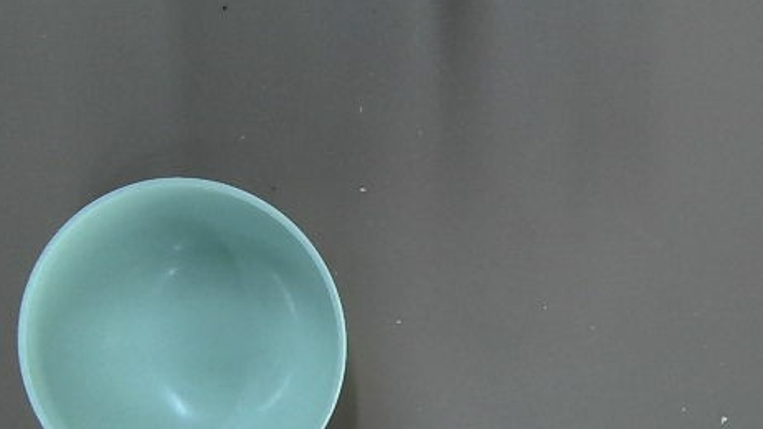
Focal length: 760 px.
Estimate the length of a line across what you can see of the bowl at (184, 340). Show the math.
Physical span ≈ 13.3 cm
Opposite edges: (18, 343), (345, 343)
Span in pixels = 345 − 18 = 327 px
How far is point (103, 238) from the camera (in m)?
0.32
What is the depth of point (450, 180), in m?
0.36
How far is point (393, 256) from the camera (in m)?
0.36
